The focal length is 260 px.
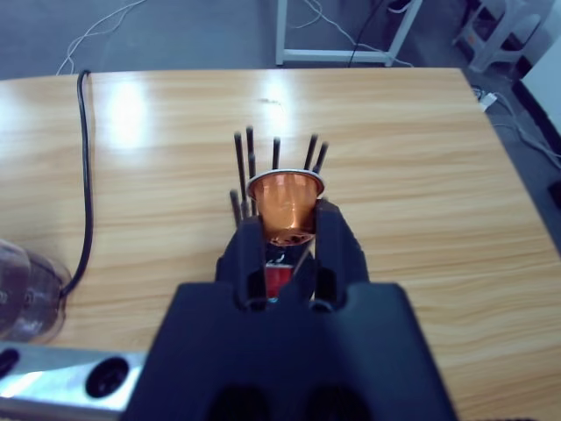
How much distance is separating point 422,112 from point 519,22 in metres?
2.01

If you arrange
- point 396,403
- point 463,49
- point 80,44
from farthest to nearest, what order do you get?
point 463,49 → point 80,44 → point 396,403

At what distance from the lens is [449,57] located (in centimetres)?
176.4

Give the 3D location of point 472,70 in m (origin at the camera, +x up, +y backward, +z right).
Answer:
(1.037, -1.745, 1.261)

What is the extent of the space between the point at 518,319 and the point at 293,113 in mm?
409

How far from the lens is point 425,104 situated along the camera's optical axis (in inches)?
17.53

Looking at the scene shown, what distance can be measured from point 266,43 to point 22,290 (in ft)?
6.09

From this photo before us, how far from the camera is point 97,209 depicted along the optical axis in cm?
32.1

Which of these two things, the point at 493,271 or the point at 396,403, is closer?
the point at 396,403

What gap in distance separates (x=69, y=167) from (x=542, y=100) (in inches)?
91.07

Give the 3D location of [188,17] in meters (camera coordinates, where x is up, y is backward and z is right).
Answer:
(1.345, -1.687, -0.655)

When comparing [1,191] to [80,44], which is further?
[80,44]

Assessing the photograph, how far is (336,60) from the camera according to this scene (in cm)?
160.9

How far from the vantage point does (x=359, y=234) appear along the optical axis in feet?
1.10

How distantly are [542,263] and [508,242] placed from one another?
0.163 ft

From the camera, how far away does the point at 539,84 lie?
5.053ft

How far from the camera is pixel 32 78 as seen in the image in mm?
398

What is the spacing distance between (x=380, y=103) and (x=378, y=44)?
1731mm

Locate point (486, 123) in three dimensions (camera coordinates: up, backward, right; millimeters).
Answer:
(171, -442, 342)

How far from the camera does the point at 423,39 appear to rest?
5.980 feet

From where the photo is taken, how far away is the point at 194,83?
421 millimetres

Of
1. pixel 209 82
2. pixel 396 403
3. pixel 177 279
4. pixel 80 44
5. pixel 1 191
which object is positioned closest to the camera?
pixel 396 403
